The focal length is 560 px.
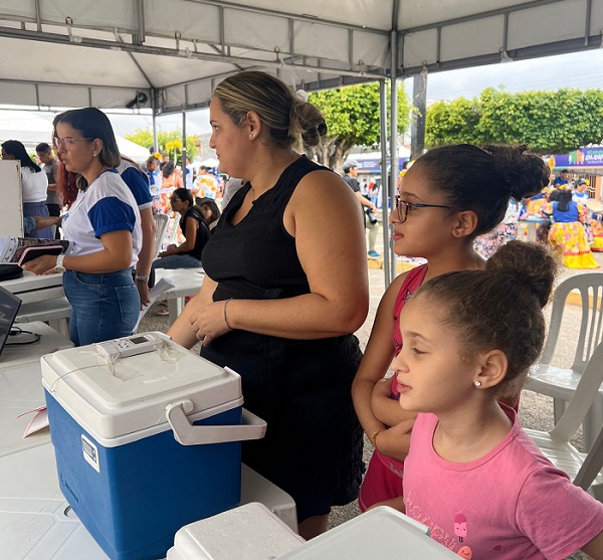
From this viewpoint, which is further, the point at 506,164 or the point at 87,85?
the point at 87,85

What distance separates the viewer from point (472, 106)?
15297mm

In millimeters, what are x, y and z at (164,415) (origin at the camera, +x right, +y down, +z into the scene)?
(-190, 188, 784)

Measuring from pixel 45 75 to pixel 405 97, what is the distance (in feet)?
27.0

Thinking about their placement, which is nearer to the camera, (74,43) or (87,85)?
(74,43)

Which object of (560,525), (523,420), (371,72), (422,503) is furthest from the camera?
(371,72)

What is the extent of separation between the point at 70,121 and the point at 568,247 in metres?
7.34

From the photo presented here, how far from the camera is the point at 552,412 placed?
11.1 ft

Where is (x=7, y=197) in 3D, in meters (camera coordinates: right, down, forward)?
(-1.14, -0.32, 2.19)

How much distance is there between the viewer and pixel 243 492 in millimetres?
1023

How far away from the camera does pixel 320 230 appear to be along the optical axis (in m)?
1.17

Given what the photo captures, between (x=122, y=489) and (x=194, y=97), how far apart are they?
6815mm

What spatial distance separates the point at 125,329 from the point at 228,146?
1140 millimetres

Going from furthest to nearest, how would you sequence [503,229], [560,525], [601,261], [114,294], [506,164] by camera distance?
[601,261]
[503,229]
[114,294]
[506,164]
[560,525]

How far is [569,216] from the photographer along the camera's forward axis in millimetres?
8172

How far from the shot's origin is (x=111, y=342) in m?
0.96

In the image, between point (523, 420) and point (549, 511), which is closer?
point (549, 511)

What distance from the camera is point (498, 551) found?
884 mm

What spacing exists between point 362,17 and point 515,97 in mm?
11168

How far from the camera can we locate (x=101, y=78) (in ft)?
23.6

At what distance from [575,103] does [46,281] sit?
1442 centimetres

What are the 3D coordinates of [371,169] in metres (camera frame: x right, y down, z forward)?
(2.13, -3.37, 17.22)

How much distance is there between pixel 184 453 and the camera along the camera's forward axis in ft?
2.69
